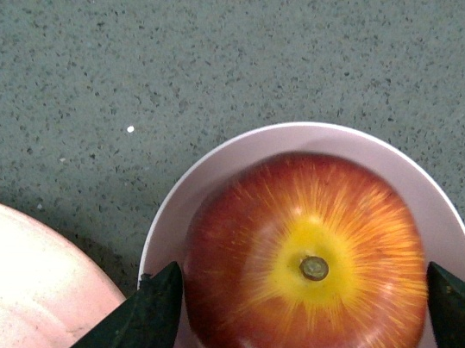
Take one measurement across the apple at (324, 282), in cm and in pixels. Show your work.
True span ≈ 6.4 cm
Edge pixels: (185, 282), (425, 282)
Apparent span = 425 - 185 = 240 px
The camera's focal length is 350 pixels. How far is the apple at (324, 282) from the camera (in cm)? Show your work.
Depth = focal length × true span / apparent span = 350 × 6.4 / 240 = 9.3 cm
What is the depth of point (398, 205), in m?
0.10
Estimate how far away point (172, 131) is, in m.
0.17
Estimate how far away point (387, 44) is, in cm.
20.3
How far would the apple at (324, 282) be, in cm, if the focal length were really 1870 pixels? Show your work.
Depth = focal length × true span / apparent span = 1870 × 6.4 / 240 = 49.9 cm
